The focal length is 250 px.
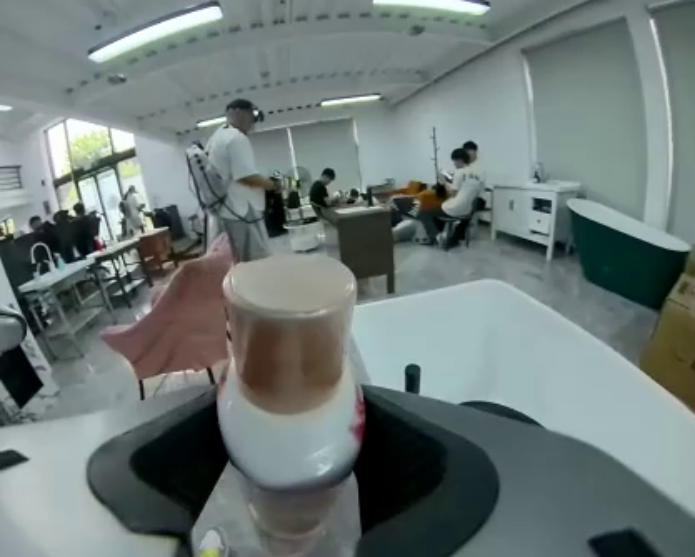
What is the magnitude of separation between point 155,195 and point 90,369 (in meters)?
4.80

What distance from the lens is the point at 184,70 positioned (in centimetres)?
240.7

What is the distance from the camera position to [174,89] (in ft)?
9.21

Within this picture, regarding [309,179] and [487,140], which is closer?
[487,140]

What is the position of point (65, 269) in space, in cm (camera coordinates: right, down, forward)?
(-287.7, -6.4, 162.2)

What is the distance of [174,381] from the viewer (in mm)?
1464

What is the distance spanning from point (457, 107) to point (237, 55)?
3.97 metres

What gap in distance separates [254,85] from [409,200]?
393.8 cm

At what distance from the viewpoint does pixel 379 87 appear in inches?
186.93

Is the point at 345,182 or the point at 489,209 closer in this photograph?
the point at 489,209

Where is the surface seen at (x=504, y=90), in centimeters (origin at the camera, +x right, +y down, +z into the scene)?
(255.1, -279.6, 315.0)

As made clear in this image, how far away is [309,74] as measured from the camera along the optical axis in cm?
382.5

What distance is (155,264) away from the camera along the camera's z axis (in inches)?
140.10

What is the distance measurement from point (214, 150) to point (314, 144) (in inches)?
190.51

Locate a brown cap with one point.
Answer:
(290, 329)

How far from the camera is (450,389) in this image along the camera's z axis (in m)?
1.15

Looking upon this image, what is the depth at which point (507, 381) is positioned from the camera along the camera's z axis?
3.328ft

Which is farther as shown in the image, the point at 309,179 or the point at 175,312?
the point at 309,179
